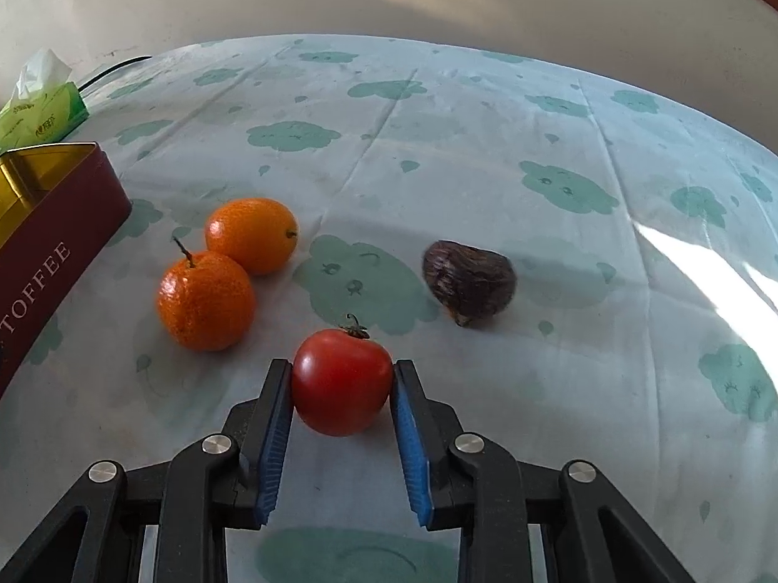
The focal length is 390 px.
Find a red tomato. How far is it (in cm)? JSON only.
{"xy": [341, 379], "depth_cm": 10.4}
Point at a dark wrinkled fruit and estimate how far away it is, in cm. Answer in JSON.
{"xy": [473, 284], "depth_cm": 13.1}
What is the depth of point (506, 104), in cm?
27.4
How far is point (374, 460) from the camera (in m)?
0.12
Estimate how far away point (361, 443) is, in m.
0.12
